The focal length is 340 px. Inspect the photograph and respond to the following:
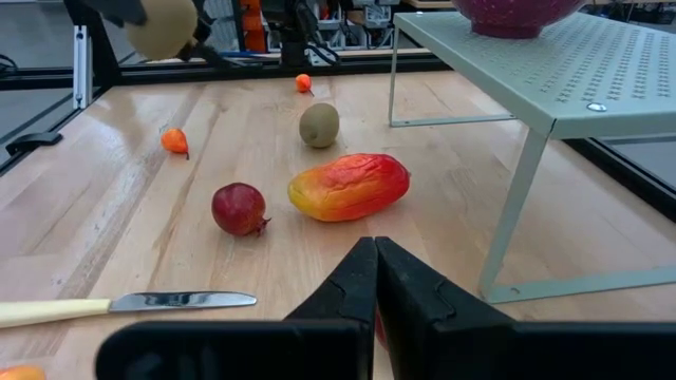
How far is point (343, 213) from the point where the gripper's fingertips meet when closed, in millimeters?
212

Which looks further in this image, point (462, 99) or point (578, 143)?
point (462, 99)

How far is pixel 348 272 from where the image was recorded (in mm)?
77

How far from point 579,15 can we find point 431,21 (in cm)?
19.3

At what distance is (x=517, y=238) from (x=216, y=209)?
283 mm

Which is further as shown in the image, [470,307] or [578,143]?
[578,143]

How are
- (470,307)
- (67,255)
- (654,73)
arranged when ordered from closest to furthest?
1. (470,307)
2. (654,73)
3. (67,255)

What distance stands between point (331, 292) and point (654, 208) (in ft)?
1.447

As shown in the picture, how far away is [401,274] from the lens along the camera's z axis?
0.251ft

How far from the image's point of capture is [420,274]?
0.076 meters

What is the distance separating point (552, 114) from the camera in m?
0.177

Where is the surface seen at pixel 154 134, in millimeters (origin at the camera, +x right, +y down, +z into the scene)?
(-276, -83, 502)

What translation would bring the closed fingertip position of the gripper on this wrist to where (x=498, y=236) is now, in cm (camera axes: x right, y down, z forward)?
(9.9, 1.4, 12.7)

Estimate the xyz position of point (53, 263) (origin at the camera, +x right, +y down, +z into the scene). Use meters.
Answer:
(-0.255, 0.065, 0.299)

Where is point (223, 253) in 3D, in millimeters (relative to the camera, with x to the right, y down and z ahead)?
(-106, 57, 308)

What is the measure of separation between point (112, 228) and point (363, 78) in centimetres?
52.8

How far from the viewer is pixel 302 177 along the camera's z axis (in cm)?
33.4

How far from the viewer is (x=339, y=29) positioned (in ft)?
7.436

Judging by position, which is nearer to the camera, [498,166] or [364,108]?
[498,166]

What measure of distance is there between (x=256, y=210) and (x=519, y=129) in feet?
1.357

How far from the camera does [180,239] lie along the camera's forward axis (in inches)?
12.72

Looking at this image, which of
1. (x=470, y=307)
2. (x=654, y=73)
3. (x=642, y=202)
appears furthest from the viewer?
(x=642, y=202)

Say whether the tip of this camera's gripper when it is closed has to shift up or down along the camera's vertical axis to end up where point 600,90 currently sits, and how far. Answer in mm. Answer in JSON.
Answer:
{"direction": "up", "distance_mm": 81}

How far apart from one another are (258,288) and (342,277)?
8.78 inches

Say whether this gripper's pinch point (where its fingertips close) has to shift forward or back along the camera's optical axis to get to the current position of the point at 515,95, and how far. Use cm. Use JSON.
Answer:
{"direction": "forward", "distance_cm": 9.3}

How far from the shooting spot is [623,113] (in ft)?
0.586

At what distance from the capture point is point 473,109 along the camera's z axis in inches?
22.32
